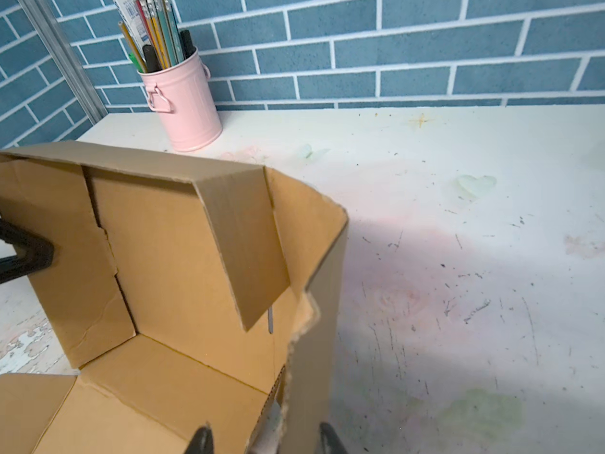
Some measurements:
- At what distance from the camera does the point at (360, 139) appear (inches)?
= 18.3
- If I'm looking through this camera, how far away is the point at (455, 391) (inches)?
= 9.0
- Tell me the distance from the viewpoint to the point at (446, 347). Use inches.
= 9.9
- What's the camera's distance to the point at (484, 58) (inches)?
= 17.6
